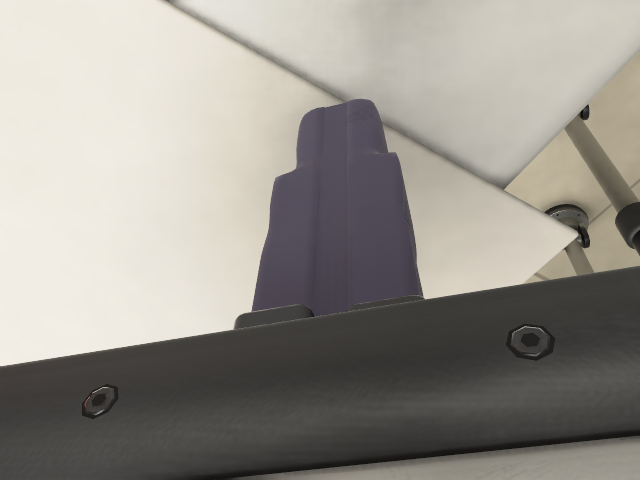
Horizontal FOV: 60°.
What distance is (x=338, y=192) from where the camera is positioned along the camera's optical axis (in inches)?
4.43

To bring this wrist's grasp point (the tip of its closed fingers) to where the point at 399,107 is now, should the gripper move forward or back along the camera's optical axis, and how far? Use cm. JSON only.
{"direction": "forward", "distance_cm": 2.6}

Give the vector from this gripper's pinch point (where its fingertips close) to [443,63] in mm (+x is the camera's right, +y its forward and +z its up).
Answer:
(30, 17, 25)

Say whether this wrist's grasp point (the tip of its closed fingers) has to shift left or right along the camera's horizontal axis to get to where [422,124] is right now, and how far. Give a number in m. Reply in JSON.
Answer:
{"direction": "right", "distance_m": 0.026}

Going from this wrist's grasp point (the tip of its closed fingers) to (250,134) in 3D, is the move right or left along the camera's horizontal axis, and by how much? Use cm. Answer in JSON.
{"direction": "left", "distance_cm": 2.9}

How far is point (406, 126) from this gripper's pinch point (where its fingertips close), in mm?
38

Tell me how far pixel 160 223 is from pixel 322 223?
116 millimetres

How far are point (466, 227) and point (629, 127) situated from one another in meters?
0.944

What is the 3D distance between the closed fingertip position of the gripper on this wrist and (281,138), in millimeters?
37

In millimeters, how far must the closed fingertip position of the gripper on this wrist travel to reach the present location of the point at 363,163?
36

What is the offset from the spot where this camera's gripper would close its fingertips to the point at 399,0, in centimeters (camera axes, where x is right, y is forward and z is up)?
(1.5, 0.6, 3.9)

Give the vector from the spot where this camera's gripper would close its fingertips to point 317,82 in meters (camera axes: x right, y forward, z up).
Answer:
(-0.008, 0.022, 0.021)

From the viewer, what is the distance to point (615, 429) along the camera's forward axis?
0.163 feet

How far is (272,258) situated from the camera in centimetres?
10.1

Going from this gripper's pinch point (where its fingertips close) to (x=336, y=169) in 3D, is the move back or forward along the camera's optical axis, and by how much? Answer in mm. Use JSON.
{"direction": "back", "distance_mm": 31}

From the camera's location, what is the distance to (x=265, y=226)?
20.5cm

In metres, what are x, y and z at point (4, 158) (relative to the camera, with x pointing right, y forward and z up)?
(-0.107, 0.190, 0.028)

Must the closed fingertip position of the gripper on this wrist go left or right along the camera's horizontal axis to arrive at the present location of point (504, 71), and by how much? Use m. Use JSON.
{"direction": "right", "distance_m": 0.049}

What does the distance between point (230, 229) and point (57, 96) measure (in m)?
0.071

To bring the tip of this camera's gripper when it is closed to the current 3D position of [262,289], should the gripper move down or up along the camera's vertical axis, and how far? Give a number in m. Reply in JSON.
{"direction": "down", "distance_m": 0.036}
